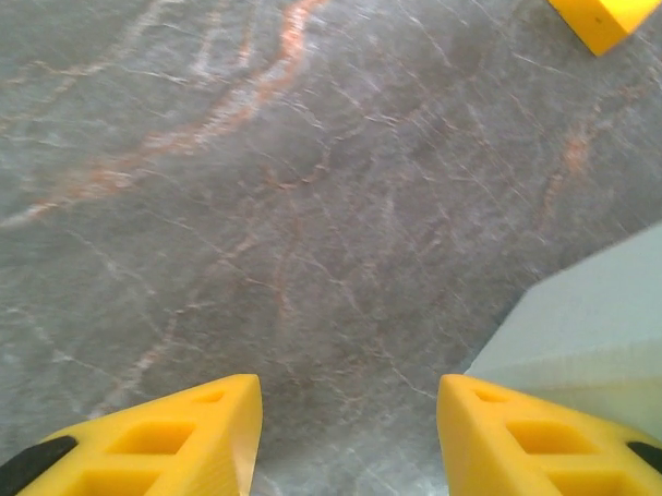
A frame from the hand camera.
1. Would the little orange block at (604, 5) remain out ahead of the end effector after it moves 20 cm forward? Write 1 for yes and 0 for no.
0
2. Estimate the sideways and vertical offset of the little orange block at (604, 5) from the gripper's line of sight.
You'd go 9.6 cm right and 8.0 cm up.
